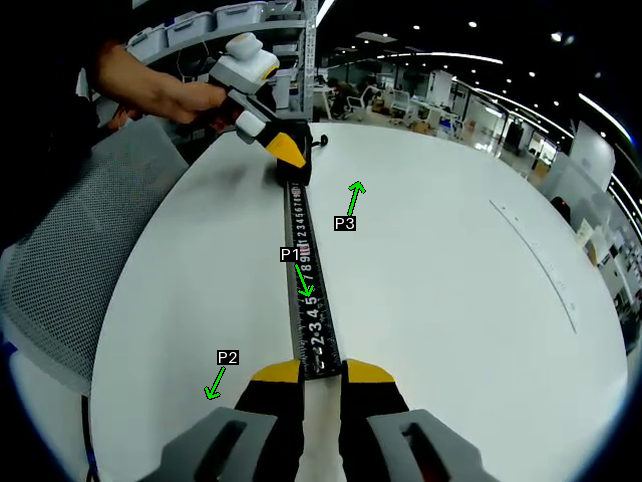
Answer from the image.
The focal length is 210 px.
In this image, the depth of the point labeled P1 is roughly 14.9 cm.
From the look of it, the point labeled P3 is 28.8 cm from the camera.
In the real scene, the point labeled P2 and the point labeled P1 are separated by 10.2 cm, point to point.
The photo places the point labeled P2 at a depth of 10.1 cm.
